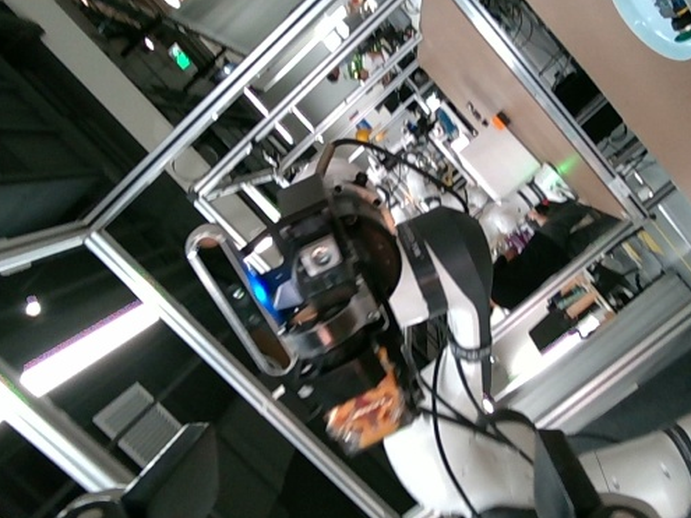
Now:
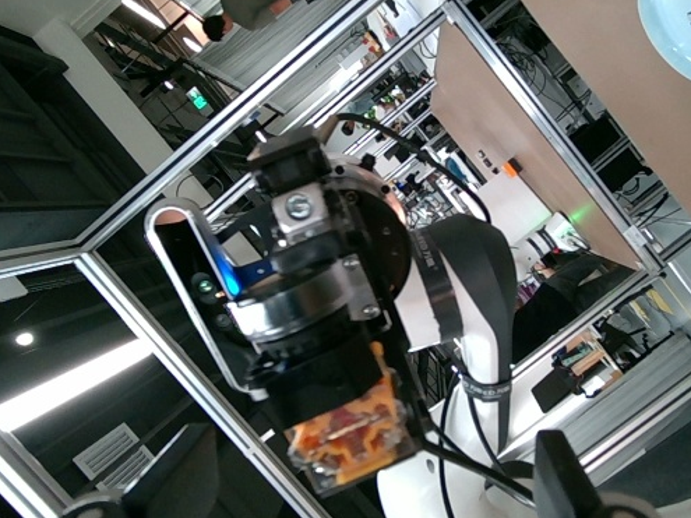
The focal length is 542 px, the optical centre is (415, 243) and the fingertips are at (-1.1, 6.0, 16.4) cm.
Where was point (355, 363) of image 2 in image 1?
[368, 367]
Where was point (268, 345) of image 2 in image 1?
[307, 359]
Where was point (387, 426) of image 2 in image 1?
[392, 406]
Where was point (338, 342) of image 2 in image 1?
[356, 354]
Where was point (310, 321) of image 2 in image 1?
[337, 343]
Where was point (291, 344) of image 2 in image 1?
[324, 358]
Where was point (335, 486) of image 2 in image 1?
[359, 449]
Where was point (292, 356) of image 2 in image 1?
[325, 365]
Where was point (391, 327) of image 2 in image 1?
[389, 325]
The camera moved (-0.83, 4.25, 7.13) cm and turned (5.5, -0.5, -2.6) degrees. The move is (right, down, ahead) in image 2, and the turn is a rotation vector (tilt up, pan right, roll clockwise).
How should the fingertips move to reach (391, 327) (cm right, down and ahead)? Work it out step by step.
Same point in image 1: (389, 325)
Lens distortion: small
Without the rotation = (389, 325) rotated by (-5.5, 0.5, 2.6) degrees = (388, 378)
Shift in y = 378 - 327 = 51 px
Pixels from centre = 378 - 243 = 135 px
Depth = (focal length * move down - pixels from centre * move ahead) / shift = (542 * 4.25 - 135 * 7.13) / 51 = (2303.5 - 962.55) / 51 = 1340.95 / 51 = 26.3 cm
Right of the camera = (x - centre x) * depth / focal length = (391 - 415) * 26.3 / 542 = -1.2 cm
Down from the camera = (y - centre y) * depth / focal length = (327 - 243) * 26.3 / 542 = 4.1 cm
From the fingertips = (right, down, depth) - fingertips = (-1.2, 4.1, 26.3) - (-1.1, 6.0, 16.4) = (-0.1, -1.9, 9.9) cm
Between the fingers? no
